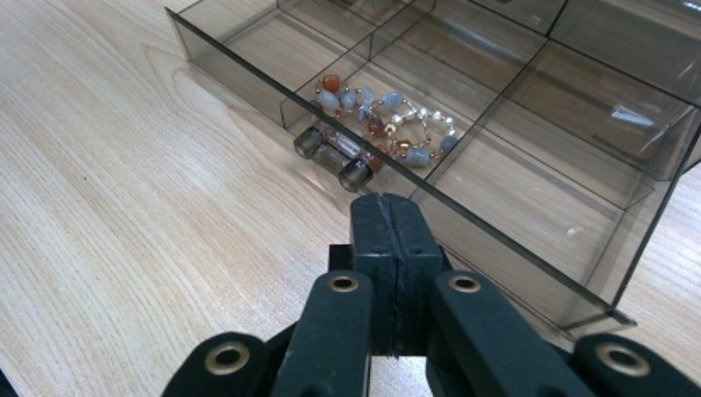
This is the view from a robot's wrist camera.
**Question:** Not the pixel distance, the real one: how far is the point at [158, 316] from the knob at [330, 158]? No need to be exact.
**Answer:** 3 inches.

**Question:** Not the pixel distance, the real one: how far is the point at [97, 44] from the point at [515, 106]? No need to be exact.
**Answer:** 9 inches.

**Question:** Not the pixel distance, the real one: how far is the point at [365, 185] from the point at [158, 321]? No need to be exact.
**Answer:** 4 inches.

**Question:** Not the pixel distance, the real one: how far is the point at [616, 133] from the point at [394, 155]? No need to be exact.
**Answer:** 5 inches.

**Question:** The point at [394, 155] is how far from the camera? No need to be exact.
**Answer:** 7 inches.

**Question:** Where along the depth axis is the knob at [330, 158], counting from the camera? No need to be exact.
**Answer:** 6 inches.

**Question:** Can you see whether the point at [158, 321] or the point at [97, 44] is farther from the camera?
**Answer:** The point at [97, 44].

